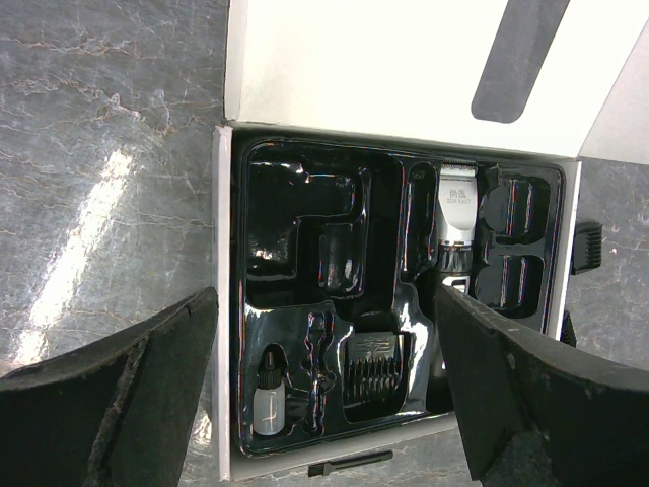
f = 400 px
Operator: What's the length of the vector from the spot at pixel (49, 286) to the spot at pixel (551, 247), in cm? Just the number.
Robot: 35.4
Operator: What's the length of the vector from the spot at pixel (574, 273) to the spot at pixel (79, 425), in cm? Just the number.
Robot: 45.0
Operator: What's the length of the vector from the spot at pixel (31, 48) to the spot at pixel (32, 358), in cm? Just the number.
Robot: 17.9
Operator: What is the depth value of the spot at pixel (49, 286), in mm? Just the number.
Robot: 236
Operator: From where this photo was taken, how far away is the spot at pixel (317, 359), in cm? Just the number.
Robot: 25.4
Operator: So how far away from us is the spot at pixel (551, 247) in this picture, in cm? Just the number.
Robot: 31.4
